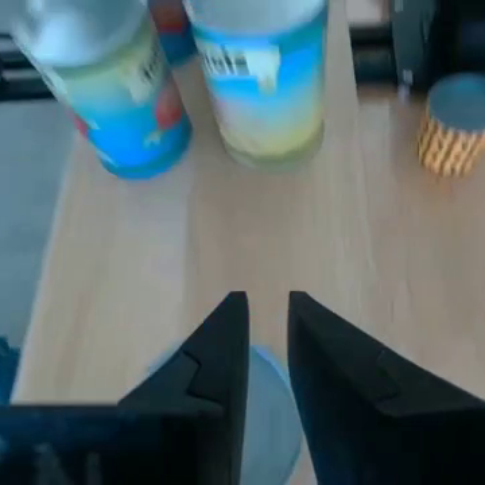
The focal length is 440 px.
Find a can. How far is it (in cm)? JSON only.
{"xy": [259, 35], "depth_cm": 18.9}
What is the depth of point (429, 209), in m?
0.400
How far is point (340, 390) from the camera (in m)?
0.071
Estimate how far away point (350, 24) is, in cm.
50.2
